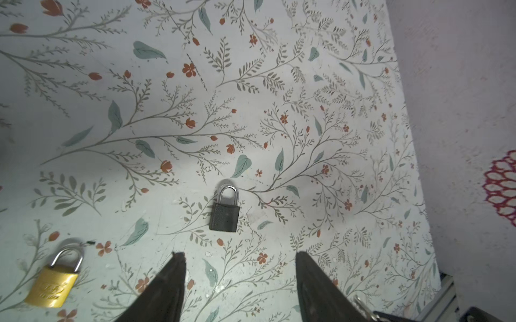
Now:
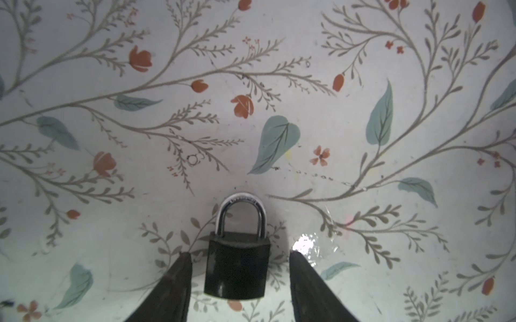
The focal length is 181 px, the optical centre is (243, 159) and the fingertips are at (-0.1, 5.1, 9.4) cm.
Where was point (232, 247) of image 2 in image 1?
[225, 206]
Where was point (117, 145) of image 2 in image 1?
[174, 158]
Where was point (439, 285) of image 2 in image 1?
[302, 232]
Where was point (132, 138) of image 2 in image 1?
[182, 156]
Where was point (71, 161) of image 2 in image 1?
[149, 163]
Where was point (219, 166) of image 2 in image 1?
[219, 173]
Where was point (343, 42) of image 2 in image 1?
[267, 131]
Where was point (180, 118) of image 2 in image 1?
[204, 150]
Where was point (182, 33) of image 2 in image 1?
[209, 116]
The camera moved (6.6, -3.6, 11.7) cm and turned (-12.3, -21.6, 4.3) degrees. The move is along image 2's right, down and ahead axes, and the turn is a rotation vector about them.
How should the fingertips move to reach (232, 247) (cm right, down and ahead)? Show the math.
Match in image 1: (225, 206)
Lens distortion: small
With the camera's turn undone = (225, 206) rotated by (12.3, 21.6, -4.3) degrees = (296, 165)
Disparity in y = 165 - 247 = -82 px
Pixels from centre = 165 - 159 = 6 px
Depth = (focal length × move down - pixels from centre × move ahead) / disparity = (181 × (-3.6) - 6 × 11.7) / (-82) = (-651.6 - 70.2) / (-82) = -721.8 / (-82) = 8.8 cm
Right of the camera ≈ -0.5 cm
Down from the camera ≈ 4.0 cm
From the fingertips = (right, down, depth) - fingertips = (-0.5, 4.0, 8.8) - (-0.1, 5.1, 9.4) = (-0.4, -1.1, -0.6) cm
Between the fingers? maybe
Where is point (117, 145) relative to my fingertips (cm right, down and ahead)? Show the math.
Match in image 1: (174, 158)
Lens distortion: small
With the camera's turn undone = (174, 158) rotated by (12.3, 21.6, -4.3) degrees = (243, 122)
Disparity in x = 243 - 117 = 126 px
Pixels from centre = 243 - 243 = 0 px
Depth = (focal length × move right - pixels from centre × move ahead) / disparity = (181 × 6.6 - 0 × 11.7) / 126 = (1194.6 - 0) / 126 = 1194.6 / 126 = 9.5 cm
Right of the camera = (x - centre x) × depth / focal length = (117 - 243) × 9.5 / 181 = -6.6 cm
Down from the camera = (y - centre y) × depth / focal length = (145 - 159) × 9.5 / 181 = -0.7 cm
From the fingertips = (right, down, depth) - fingertips = (-6.6, -0.7, 9.5) - (-0.1, 5.1, 9.4) = (-6.5, -5.8, 0.1) cm
Between the fingers? no
